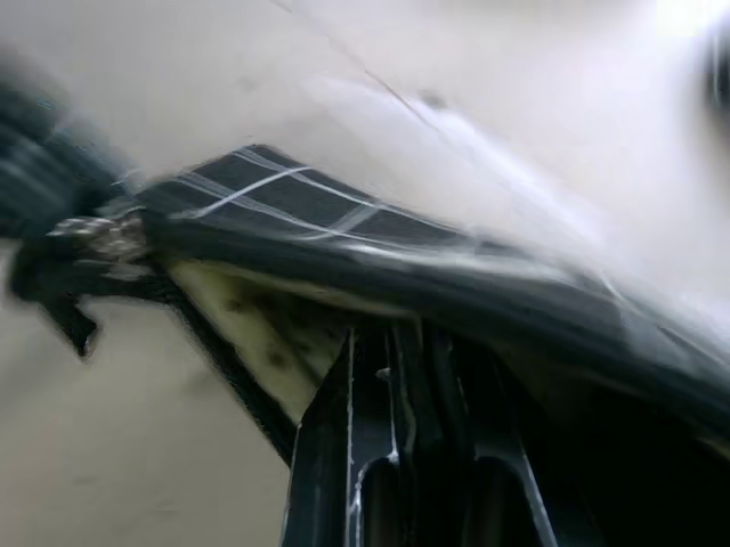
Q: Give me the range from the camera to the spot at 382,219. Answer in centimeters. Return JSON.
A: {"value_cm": 9.5}
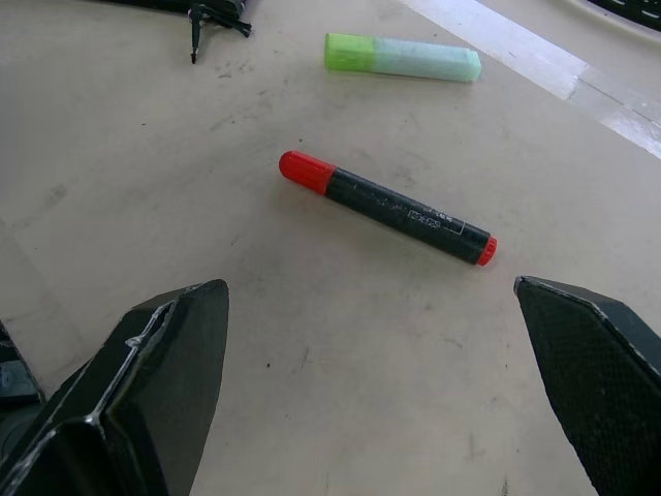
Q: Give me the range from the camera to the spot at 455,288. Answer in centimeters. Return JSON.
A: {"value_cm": 19.3}
